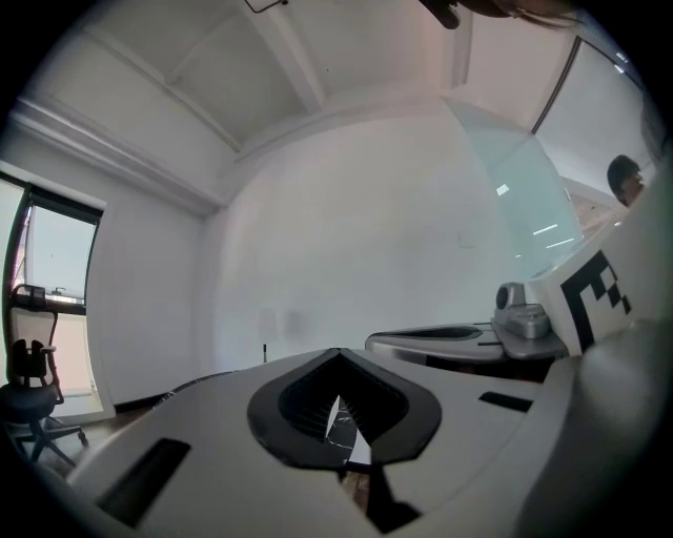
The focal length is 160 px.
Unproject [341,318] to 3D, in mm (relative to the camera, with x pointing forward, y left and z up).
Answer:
(815, -23, -263)

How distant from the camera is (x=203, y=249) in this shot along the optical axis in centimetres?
135.0

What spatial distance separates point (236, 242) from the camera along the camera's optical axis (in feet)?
3.859

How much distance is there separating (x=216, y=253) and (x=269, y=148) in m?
1.197

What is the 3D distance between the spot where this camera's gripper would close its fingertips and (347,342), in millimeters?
749

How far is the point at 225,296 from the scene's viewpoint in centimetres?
112.8

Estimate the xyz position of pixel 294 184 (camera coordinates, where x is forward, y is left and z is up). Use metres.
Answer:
(1.068, 0.309, 0.627)

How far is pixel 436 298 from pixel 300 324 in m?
0.744

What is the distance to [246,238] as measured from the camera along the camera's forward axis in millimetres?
1140

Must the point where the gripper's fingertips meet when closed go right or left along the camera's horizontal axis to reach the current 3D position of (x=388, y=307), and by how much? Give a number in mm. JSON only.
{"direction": "right", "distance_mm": 247}

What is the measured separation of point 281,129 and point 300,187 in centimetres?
120.0

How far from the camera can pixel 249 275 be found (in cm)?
106.7

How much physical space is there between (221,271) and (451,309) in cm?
164.3

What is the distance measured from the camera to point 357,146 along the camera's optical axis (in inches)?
37.86

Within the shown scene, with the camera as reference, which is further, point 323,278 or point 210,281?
point 210,281

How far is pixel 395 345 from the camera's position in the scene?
108mm

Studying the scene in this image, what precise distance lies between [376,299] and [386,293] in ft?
0.187

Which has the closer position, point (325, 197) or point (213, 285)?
point (325, 197)

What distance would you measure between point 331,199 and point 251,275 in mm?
766

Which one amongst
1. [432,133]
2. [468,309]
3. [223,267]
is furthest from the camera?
[223,267]

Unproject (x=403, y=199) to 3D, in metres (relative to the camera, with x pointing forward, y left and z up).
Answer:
(0.810, -0.372, 0.394)

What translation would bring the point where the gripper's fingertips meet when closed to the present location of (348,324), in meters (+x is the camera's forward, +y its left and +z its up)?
(0.688, -0.052, -0.233)

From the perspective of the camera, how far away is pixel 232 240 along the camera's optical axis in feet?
3.926

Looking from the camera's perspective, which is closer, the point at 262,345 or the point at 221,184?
the point at 262,345

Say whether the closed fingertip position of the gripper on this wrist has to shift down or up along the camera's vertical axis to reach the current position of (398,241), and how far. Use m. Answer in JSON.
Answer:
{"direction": "up", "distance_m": 0.200}

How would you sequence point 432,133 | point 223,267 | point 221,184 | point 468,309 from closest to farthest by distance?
point 468,309, point 432,133, point 223,267, point 221,184

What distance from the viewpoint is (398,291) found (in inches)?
29.54
